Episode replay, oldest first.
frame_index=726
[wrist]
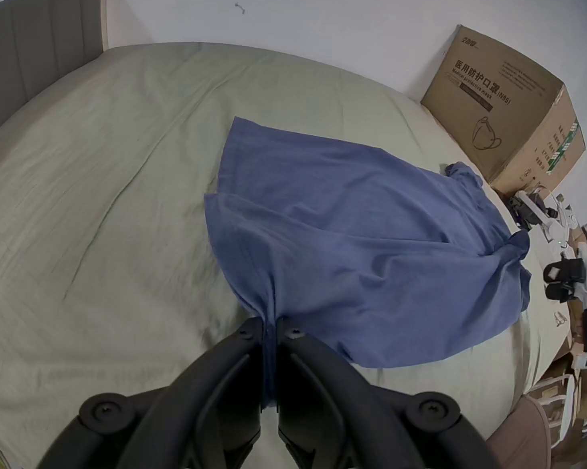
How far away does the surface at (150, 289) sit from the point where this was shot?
16.5 centimetres
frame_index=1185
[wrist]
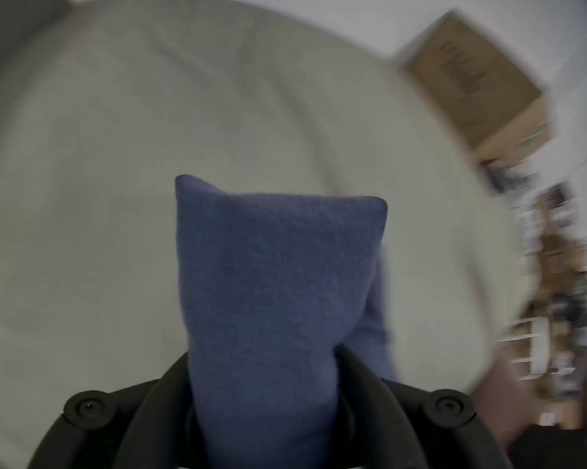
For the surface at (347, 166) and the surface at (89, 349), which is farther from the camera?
the surface at (347, 166)
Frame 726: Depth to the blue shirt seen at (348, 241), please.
24.0 centimetres
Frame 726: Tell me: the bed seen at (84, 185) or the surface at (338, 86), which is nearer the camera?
the bed seen at (84, 185)
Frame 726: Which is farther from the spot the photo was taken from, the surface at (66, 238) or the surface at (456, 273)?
the surface at (456, 273)
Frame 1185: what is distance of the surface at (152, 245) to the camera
17.4 centimetres
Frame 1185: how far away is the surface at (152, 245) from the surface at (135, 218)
3.2 centimetres
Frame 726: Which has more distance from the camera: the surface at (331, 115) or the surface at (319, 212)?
the surface at (331, 115)
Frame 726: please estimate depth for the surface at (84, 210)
17.6 centimetres
